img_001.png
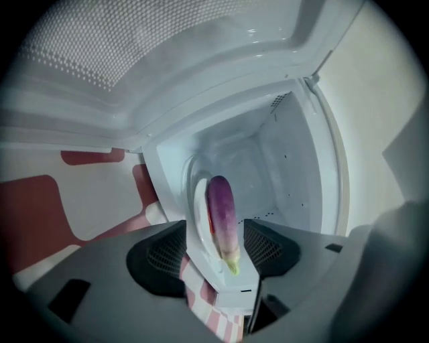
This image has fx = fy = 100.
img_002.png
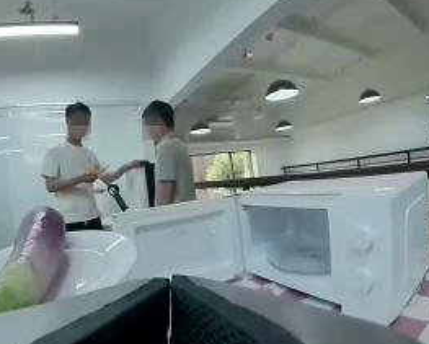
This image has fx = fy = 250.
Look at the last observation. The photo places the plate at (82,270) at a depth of 0.21 m.
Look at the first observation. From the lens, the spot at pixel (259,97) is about 0.09 m away.
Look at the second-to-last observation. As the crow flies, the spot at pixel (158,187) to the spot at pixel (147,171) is 0.04 m.
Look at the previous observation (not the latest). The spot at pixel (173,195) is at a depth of 0.12 m.
